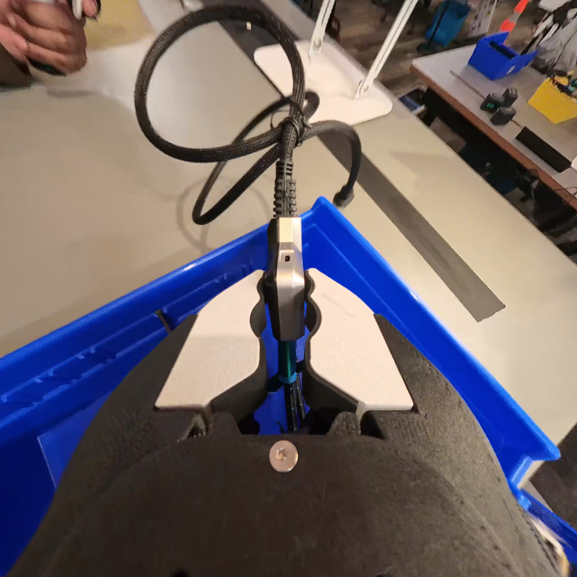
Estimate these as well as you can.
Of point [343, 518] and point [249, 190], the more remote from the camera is point [249, 190].
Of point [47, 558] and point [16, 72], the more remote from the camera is point [16, 72].
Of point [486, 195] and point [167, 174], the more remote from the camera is point [486, 195].
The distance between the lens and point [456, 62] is 1389 millimetres.
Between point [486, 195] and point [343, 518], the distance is 461 millimetres.
